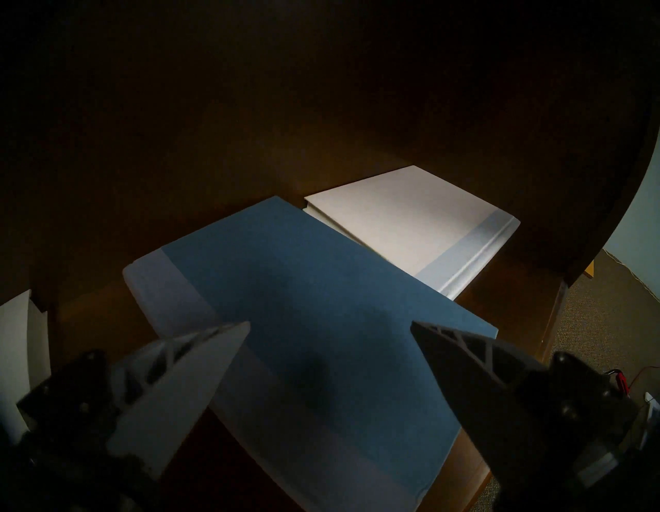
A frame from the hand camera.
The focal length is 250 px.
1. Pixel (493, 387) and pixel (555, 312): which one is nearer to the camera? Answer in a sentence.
For pixel (493, 387) versus pixel (555, 312), closer to the camera is pixel (493, 387).
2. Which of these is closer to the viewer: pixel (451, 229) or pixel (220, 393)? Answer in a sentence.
Of pixel (451, 229) and pixel (220, 393), the shallower in depth is pixel (220, 393).
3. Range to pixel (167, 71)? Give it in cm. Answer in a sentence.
The image puts pixel (167, 71) at a depth of 14.1 cm.
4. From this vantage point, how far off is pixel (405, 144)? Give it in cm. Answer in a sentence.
From the lens, pixel (405, 144) is about 38.0 cm away.
